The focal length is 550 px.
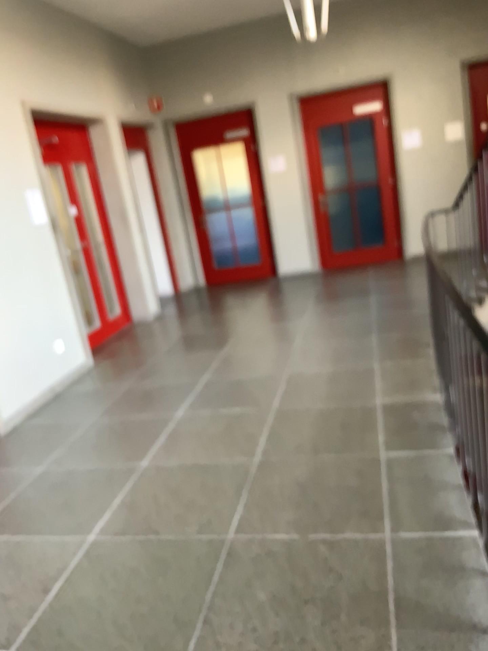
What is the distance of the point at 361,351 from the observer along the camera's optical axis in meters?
4.50

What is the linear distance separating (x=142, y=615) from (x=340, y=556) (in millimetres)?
804

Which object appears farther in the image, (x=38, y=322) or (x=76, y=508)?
(x=38, y=322)

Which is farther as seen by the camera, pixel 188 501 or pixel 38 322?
pixel 38 322

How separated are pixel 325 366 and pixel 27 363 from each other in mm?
2412

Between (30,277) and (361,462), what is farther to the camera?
(30,277)

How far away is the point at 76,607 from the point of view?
2.19m

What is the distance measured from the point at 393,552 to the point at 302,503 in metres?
0.53

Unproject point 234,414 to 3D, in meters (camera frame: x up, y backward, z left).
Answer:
(-0.61, -3.72, 0.07)

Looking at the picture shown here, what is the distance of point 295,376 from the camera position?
165 inches

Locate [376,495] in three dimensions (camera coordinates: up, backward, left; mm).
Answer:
(-806, -2584, -614)

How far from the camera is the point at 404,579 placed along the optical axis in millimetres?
2062

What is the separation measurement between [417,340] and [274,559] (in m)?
2.75

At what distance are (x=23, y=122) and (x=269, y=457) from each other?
3.62 meters

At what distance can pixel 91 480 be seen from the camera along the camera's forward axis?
3.15 m

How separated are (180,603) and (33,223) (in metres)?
3.69

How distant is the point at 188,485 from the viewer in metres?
2.94

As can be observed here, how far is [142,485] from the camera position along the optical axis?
3012 mm

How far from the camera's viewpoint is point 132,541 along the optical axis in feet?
8.33

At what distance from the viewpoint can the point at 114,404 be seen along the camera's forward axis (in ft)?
14.0

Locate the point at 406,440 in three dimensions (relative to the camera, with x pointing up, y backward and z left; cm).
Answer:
(-64, -303, -89)
